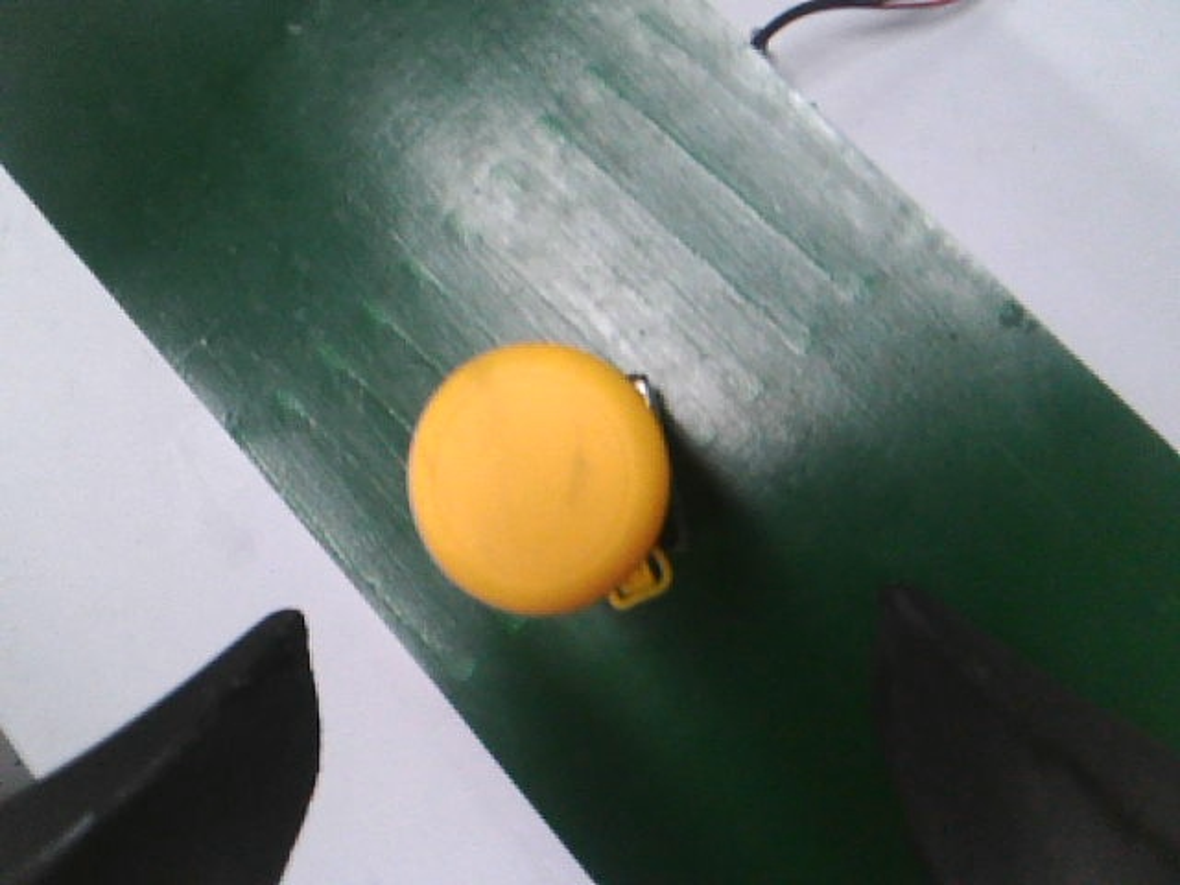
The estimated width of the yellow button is 4 cm.
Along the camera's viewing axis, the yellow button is 13 cm out.
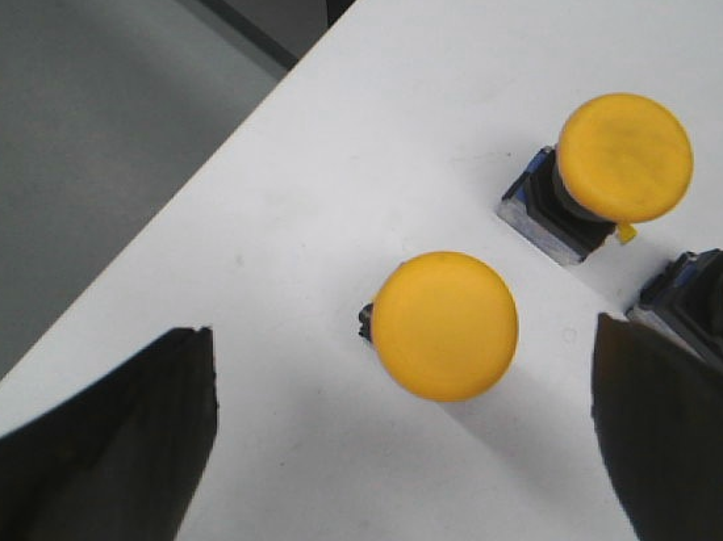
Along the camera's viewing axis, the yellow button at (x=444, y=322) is 16 cm out.
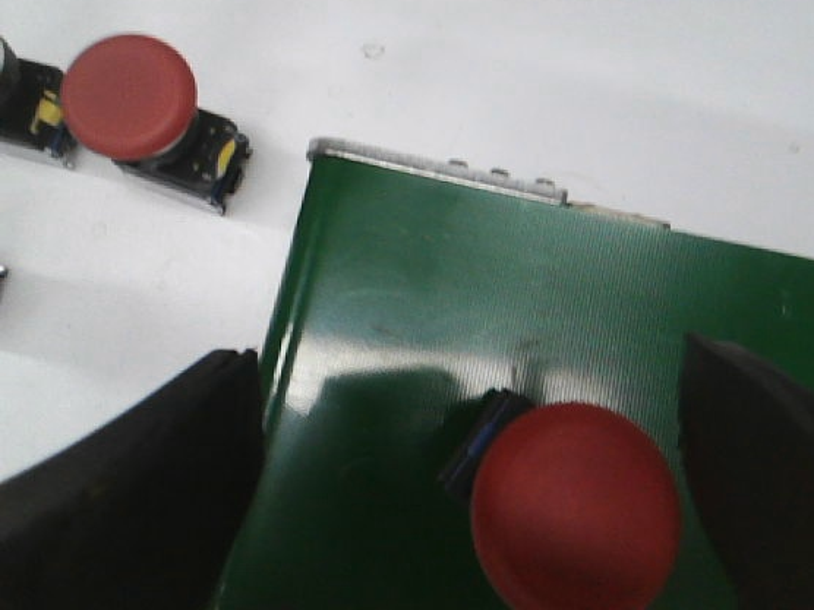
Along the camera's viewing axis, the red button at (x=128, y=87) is 21 cm out.
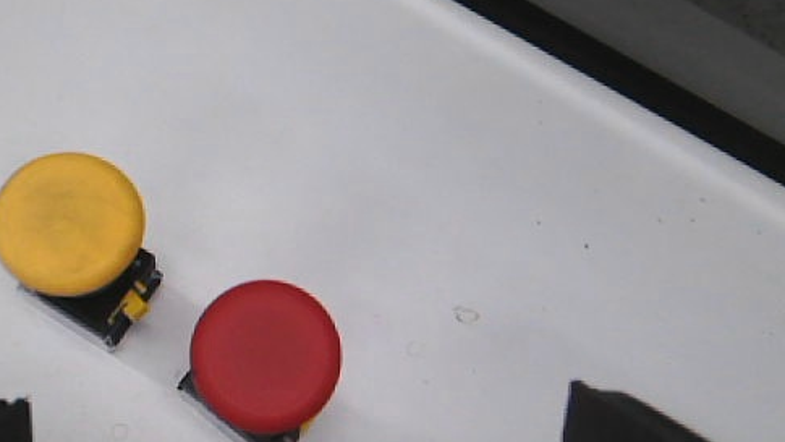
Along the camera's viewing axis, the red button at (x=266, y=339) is 20 cm out.
